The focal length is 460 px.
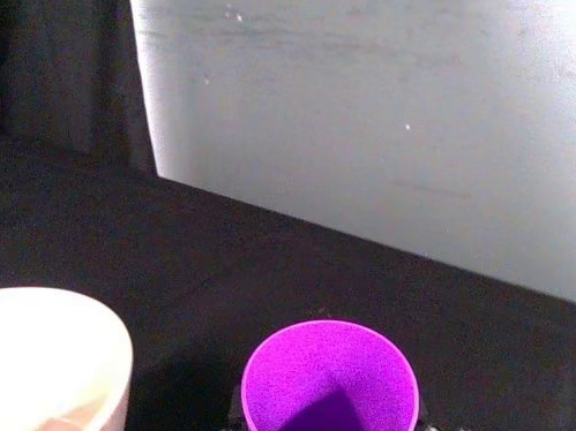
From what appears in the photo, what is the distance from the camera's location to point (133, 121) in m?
0.89

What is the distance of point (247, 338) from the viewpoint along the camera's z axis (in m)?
0.31

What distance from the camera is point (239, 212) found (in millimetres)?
488

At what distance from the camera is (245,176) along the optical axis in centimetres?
91.0

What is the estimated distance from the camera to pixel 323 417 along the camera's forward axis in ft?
0.56

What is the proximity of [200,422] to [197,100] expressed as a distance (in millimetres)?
755

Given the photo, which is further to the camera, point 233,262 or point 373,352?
point 233,262

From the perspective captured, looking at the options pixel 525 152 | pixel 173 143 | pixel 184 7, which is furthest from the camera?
pixel 173 143

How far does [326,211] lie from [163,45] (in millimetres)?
465

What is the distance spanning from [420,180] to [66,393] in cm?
58.9

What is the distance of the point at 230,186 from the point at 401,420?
2.696ft

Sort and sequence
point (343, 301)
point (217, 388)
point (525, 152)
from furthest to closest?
1. point (525, 152)
2. point (343, 301)
3. point (217, 388)

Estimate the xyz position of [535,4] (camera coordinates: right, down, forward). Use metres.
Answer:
(0.294, -0.252, 0.543)

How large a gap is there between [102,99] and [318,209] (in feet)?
1.51

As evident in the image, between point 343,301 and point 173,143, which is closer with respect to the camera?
point 343,301

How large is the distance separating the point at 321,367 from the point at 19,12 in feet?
2.83

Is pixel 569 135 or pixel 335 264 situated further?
pixel 569 135

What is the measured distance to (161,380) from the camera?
0.916 feet

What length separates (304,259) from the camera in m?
0.40

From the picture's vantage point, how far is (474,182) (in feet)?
2.15

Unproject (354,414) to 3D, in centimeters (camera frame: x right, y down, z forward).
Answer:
(2.5, 7.4, 16.5)

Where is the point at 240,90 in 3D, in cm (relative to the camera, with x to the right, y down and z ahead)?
(-8.6, -22.8, 83.9)

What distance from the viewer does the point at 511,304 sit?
342mm
